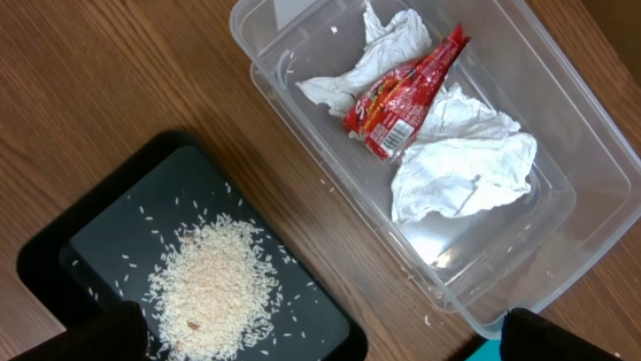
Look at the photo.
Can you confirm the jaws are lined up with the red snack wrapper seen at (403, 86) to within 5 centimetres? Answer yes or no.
No.
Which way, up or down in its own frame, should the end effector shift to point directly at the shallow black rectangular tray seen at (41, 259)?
down
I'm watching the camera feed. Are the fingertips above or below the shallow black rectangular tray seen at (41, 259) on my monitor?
Below.
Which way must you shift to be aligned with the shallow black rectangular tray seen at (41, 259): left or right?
left
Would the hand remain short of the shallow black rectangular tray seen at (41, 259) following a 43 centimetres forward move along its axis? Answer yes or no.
No.
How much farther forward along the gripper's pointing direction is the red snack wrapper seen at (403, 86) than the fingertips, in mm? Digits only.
274
